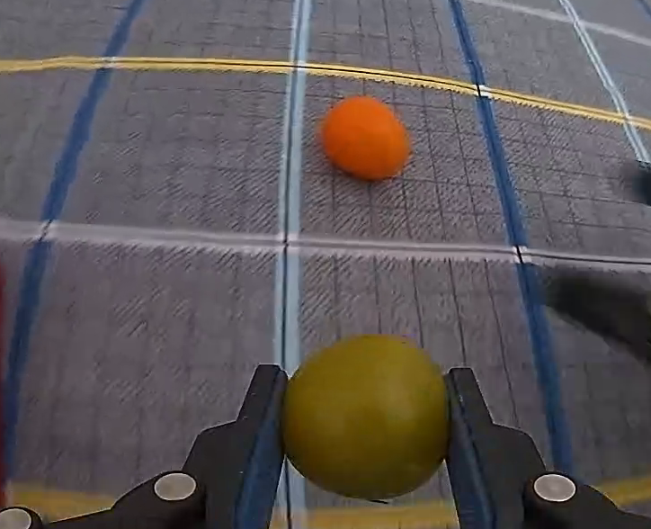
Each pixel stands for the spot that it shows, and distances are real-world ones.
Going straight from the point at (508, 234) to the point at (260, 316) covers 0.12 metres.
The point at (362, 267) lies at roughly 0.22 metres from the camera.
The real-world distance between the point at (82, 60) and the point at (129, 515) is approximately 0.27 metres.
The camera is separated from the point at (508, 234) by 0.24 metres.
Relative to the camera, the point at (260, 316) sits at a depth of 0.21 metres.
Relative to the point at (129, 515), the point at (521, 87) is further back by 0.23 metres.
Seen from the camera, the point at (263, 301) lies at a depth of 0.21 metres.
